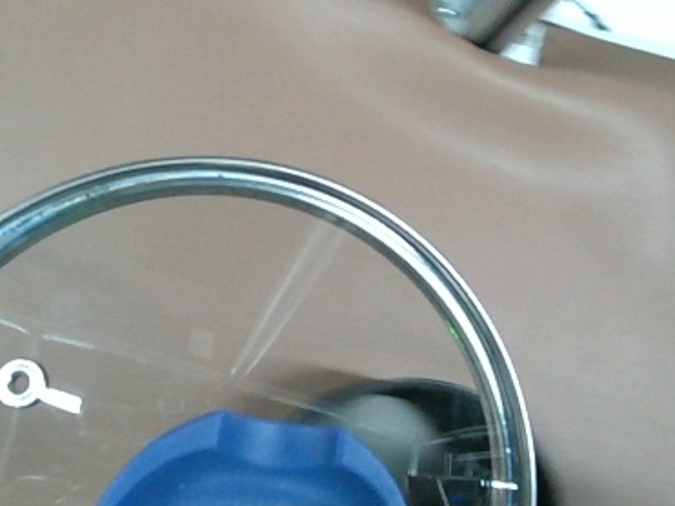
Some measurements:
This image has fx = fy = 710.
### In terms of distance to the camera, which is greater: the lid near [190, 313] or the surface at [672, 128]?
The surface at [672, 128], by depth.

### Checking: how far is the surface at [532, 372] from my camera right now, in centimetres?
Roughly 47.8 centimetres from the viewpoint.

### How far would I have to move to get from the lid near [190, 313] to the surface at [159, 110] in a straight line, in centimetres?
I'd say 13.3 centimetres.

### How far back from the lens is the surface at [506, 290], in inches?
Around 19.0 inches.

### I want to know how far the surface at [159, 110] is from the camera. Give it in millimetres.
Looks like 453 millimetres.

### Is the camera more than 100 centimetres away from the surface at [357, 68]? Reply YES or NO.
NO

